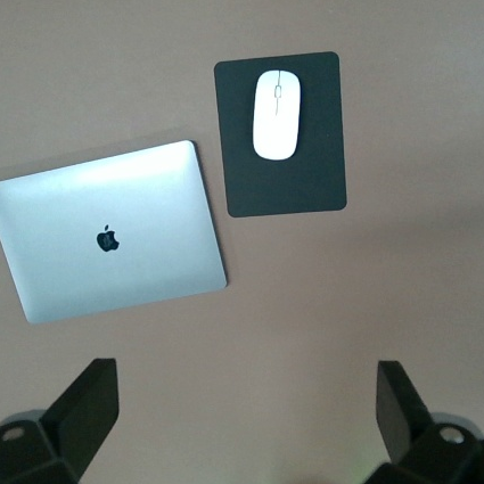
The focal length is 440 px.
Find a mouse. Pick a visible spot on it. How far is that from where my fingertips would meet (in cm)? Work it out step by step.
Where the fingertips would meet: pixel (246, 383), depth ≈ 16.4 cm
Mouse: pixel (277, 104), depth ≈ 56.4 cm
Ahead = object depth − fingertip depth = 56.4 − 16.4 = 40.0 cm
Right of the fingertips ≈ 1.4 cm
Down from the fingertips ≈ -20.6 cm
Distance = √(ahead² + right² + down²) = √(40.0² + 1.4² + (-20.6)²) = 45.0 cm
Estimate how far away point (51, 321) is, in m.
0.647
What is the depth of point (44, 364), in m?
0.665
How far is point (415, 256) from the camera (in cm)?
61.8
